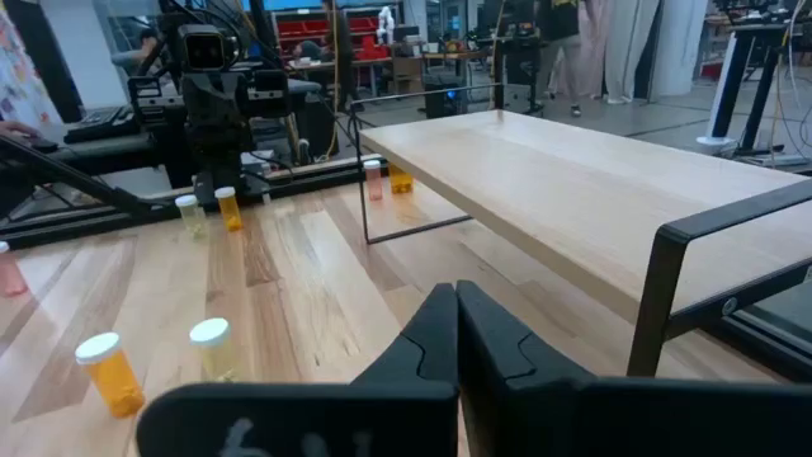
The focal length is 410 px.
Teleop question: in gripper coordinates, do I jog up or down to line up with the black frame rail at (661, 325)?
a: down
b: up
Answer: a
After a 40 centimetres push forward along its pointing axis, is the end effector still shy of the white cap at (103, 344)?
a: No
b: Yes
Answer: a
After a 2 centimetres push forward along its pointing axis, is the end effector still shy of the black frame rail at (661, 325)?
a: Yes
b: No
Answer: a
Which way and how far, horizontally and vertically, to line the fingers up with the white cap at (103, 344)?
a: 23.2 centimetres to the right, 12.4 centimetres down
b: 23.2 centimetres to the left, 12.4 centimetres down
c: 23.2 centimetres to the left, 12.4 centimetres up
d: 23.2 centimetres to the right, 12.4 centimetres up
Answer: b
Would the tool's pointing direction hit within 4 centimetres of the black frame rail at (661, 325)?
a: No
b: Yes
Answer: a
